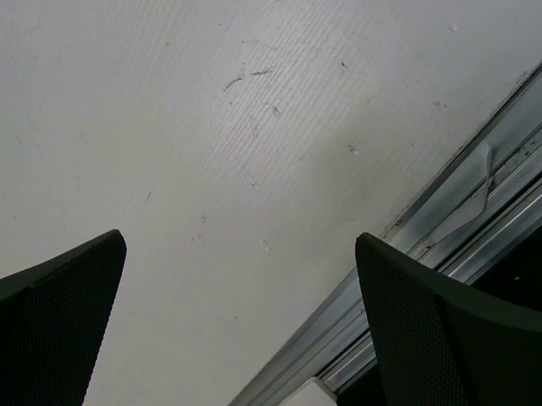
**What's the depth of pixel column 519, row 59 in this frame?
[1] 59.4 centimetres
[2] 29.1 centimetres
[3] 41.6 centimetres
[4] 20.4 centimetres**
[4]

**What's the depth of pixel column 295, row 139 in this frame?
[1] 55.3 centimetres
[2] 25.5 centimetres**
[2]

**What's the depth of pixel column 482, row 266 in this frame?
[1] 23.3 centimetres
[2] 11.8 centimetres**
[1]

